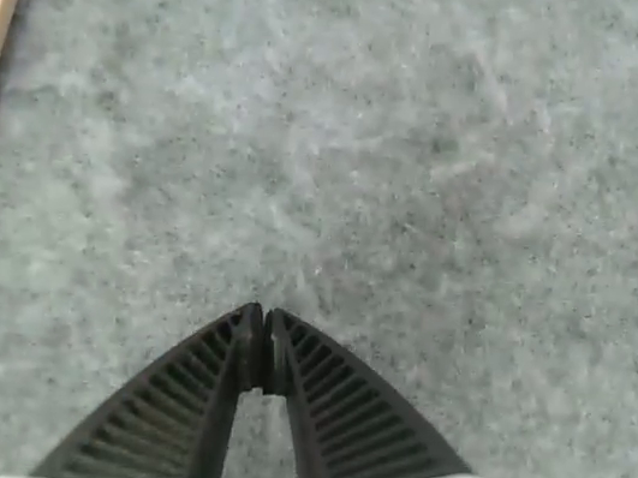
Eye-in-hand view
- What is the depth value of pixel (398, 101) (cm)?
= 17.0
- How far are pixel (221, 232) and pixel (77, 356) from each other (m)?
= 0.048
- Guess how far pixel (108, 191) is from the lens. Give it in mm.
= 141
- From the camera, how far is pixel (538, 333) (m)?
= 0.170
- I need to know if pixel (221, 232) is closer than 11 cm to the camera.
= No.
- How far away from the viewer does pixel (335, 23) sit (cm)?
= 16.9
